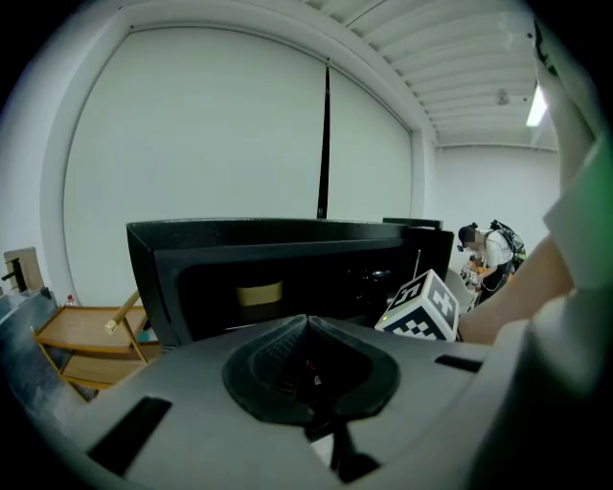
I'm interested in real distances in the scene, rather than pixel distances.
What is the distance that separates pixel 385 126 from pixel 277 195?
1.722 m

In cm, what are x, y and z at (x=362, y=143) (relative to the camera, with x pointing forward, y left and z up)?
(121.4, -55.6, 101.8)

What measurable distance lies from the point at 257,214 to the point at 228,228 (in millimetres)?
840

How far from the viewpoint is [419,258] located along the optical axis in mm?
224

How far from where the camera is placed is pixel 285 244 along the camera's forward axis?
118 millimetres

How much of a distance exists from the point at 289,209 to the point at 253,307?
2.668ft

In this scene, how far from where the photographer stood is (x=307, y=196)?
1048mm

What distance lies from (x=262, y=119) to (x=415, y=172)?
2.333 meters

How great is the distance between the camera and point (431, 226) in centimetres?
20.1

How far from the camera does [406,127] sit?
1.666m

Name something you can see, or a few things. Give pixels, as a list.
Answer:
- person (488,254)

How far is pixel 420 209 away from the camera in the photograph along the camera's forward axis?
1.886 m

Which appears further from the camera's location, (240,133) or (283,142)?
(283,142)

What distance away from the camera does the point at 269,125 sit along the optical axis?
2.567ft

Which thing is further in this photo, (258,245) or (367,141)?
(367,141)

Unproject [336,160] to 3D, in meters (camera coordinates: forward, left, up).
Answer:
(1.092, -0.250, 0.708)

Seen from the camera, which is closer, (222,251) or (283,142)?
(222,251)

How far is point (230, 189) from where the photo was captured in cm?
75.7
